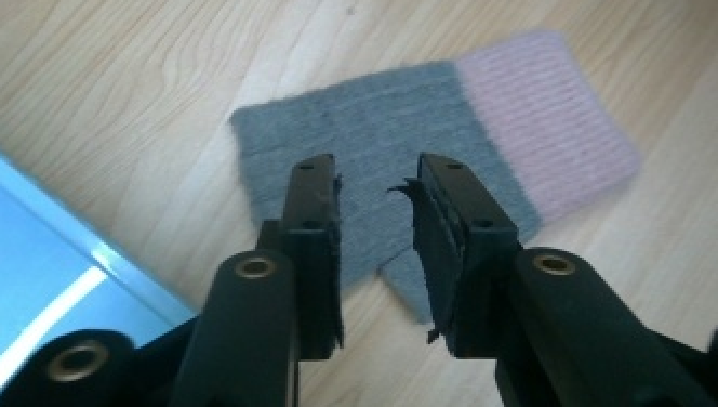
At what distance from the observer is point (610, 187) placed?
212 millimetres

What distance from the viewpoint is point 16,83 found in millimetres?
209

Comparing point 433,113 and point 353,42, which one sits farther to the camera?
point 353,42

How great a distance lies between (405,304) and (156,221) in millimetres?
109

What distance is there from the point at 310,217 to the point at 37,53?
0.670 feet

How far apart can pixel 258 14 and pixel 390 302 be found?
14.9 cm

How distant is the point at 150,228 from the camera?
0.195m

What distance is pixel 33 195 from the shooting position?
11.3cm

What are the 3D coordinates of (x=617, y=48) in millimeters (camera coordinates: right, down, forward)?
(126, -76, 232)

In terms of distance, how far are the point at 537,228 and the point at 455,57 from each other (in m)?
0.087

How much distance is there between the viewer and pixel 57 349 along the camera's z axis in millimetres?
61

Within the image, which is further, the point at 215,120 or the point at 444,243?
the point at 215,120

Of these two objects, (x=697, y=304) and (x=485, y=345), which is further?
(x=697, y=304)

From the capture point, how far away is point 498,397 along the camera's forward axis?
185 millimetres

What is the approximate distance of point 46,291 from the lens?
7.34 inches

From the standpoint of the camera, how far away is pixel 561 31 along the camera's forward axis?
0.764 ft

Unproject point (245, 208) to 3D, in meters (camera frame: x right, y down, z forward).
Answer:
(-0.048, 0.002, 0.199)

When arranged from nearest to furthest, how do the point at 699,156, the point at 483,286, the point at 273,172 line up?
the point at 483,286 → the point at 273,172 → the point at 699,156

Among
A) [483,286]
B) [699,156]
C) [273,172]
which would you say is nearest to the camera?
[483,286]

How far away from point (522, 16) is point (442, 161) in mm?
161

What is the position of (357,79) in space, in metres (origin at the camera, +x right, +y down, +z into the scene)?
(-0.001, -0.056, 0.211)

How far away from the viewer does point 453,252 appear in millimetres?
87

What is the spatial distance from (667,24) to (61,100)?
29.4 centimetres
